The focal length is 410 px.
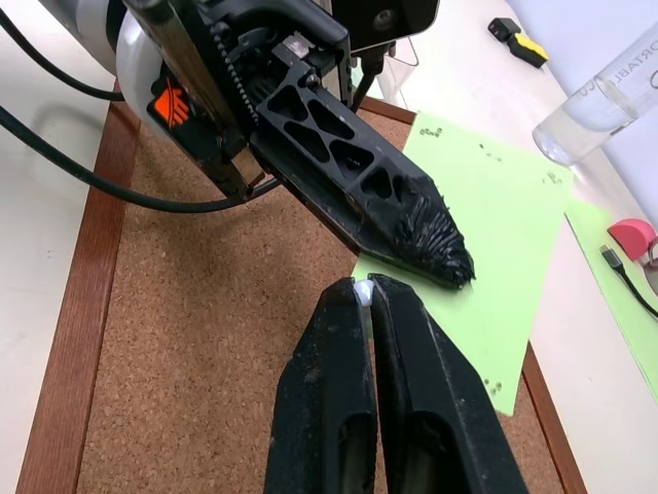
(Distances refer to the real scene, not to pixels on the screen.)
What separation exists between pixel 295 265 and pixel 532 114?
0.484 meters

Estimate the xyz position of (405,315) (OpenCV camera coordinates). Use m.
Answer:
(0.015, 0.013, 0.076)

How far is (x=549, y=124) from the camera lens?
1.651 feet

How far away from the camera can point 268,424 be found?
0.593ft

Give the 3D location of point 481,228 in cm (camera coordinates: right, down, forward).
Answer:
(4.9, -0.6, 12.6)

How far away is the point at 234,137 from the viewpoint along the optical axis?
0.117 metres

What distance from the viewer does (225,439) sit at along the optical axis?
6.69 inches

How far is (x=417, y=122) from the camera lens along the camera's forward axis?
136 mm

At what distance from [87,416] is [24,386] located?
0.029 m

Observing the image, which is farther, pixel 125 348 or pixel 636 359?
pixel 636 359

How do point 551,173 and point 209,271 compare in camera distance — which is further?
point 209,271

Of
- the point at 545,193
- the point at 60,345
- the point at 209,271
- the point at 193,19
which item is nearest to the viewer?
the point at 193,19

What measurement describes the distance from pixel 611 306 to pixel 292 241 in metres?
0.341

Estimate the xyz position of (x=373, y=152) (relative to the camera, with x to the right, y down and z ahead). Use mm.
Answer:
(13, -26, 110)

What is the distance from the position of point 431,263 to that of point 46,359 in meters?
0.156

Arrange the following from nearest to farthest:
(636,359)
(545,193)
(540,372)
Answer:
(545,193)
(540,372)
(636,359)

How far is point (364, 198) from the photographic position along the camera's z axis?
0.109 m

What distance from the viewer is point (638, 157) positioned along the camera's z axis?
0.578 m

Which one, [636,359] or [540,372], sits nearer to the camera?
[540,372]

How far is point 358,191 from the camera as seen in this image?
10.9 centimetres

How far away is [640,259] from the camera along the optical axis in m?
0.468

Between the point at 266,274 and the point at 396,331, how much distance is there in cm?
15.3

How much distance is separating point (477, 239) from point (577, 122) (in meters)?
0.460
